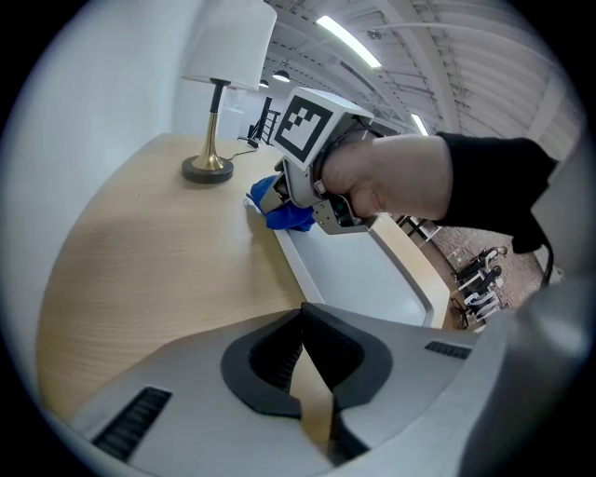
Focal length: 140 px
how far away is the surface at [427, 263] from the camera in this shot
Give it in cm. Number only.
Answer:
45.9
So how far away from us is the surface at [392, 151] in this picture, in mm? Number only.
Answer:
89
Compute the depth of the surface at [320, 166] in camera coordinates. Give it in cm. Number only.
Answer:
12.6
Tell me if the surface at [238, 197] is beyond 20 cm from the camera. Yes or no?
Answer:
Yes.
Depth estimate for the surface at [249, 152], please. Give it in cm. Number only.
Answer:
50.5
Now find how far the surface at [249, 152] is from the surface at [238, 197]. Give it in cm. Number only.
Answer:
34.6
